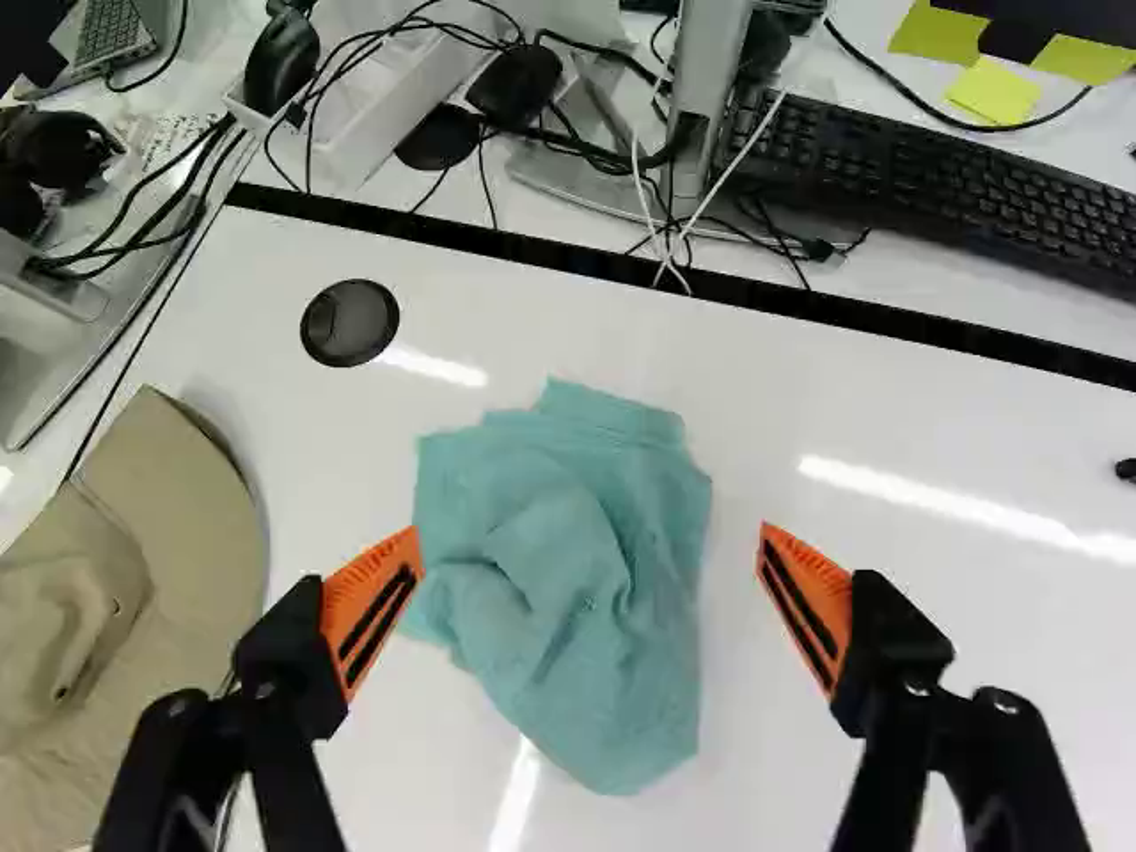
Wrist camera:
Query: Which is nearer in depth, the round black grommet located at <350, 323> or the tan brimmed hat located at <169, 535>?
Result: tan brimmed hat
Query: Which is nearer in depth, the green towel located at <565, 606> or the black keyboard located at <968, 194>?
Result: green towel
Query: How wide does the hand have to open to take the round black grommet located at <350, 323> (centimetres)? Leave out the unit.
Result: 8.9
